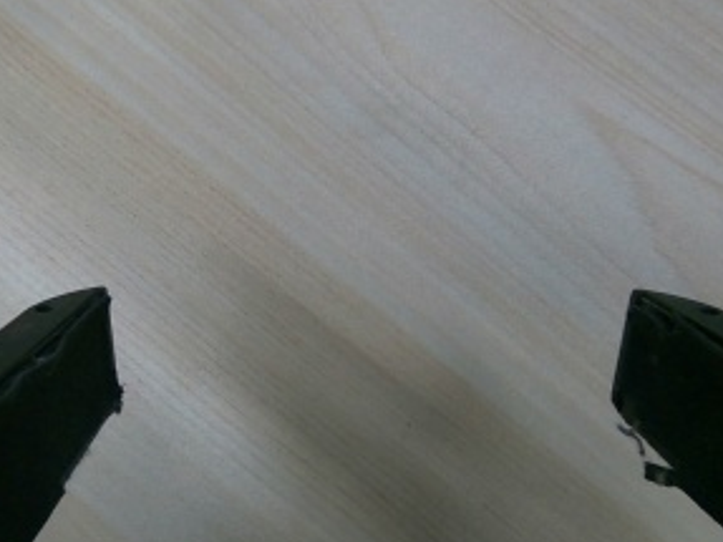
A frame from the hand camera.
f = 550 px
Q1. Please tell me the depth of the surface at (595, 36) as seen from the camera. A rough figure will do.
A1. ~14 centimeters

Q2. What's the camera's distance to the surface at (610, 84)? A rough figure will do.
A2. ~14 centimeters

Q3. Report the point-to-point distance between the surface at (323, 84) and the surface at (296, 475). A rough figure will do.
A3. ~10 centimeters

Q4. The surface at (595, 36) to the surface at (306, 455), how far? A rough figure will do.
A4. ~13 centimeters

Q5. Depth to the surface at (296, 475), please. A rough figure will do.
A5. ~13 centimeters

Q6. From where this photo was taken, how far away is the surface at (323, 84)? A rough figure will do.
A6. ~14 centimeters

Q7. What depth would a depth sensor at the camera report for the surface at (23, 160)? A rough figure will do.
A7. ~13 centimeters

